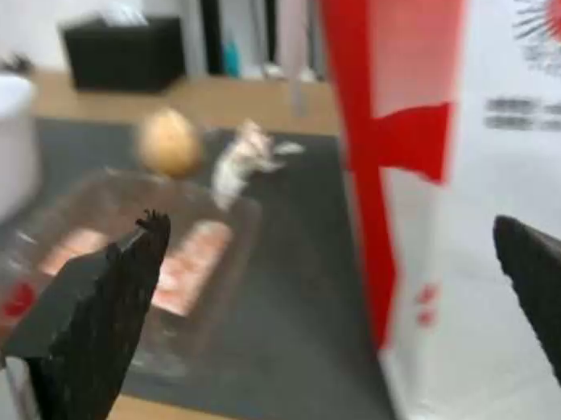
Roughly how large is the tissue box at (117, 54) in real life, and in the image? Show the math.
Physical size ≈ 22.7 cm
Endpoints: (68, 54), (183, 54)
Size in the image = 183 - 68 = 115 px
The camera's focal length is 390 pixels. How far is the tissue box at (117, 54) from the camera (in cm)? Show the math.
Depth = focal length × physical size / size in the image = 390 × 22.7 / 115 = 77.0 cm
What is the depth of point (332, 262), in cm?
38.4
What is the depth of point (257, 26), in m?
1.514
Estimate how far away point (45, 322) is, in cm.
8.0
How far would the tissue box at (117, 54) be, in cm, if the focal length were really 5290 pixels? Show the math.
Depth = focal length × physical size / size in the image = 5290 × 22.7 / 115 = 1044.2 cm
